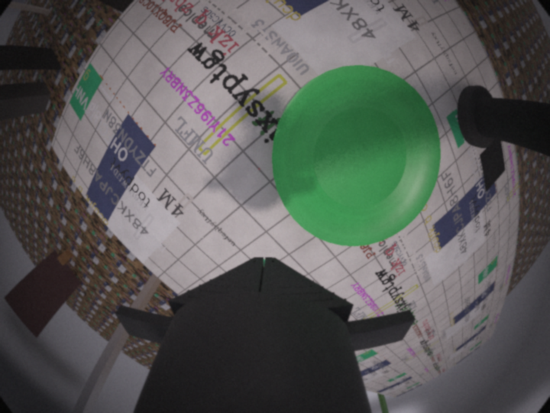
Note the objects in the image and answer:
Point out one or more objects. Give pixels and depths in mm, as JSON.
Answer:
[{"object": "tile", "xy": [493, 163], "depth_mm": 198}, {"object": "plate", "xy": [356, 155], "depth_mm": 208}]

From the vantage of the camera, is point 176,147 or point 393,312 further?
point 393,312

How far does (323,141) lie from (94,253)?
2309 millimetres

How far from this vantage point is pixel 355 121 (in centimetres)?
19.4

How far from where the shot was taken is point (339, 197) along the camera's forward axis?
228 millimetres

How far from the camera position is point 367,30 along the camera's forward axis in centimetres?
15.5

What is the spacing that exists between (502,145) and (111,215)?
64.9 cm

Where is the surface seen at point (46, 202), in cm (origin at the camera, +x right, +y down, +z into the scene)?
(-252.5, -4.6, 127.9)

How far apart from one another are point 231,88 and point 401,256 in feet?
1.034

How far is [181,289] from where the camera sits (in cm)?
29.8

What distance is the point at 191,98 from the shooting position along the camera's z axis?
0.191 metres

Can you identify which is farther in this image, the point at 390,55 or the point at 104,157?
the point at 104,157

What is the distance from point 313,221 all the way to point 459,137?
0.239 m

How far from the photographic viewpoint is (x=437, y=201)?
0.230 meters

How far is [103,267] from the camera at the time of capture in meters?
1.539

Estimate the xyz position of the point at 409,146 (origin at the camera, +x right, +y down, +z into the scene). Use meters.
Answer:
(0.156, -0.069, 0.199)

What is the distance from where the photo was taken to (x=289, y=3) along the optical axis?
5.76 inches

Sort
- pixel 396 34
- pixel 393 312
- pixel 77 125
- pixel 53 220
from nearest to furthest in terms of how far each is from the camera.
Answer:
1. pixel 396 34
2. pixel 77 125
3. pixel 393 312
4. pixel 53 220
